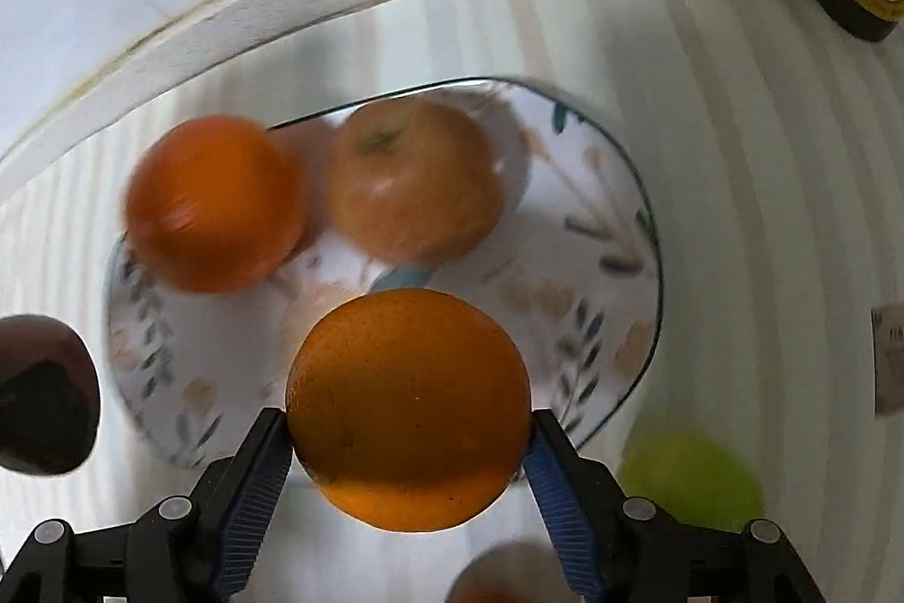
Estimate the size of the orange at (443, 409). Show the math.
True size ≈ 5.5 cm
Edge pixels: (288, 409), (530, 409)
Apparent size = 530 - 288 = 242 px
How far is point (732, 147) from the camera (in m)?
0.153
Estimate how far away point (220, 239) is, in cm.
15.2
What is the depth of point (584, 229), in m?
0.161
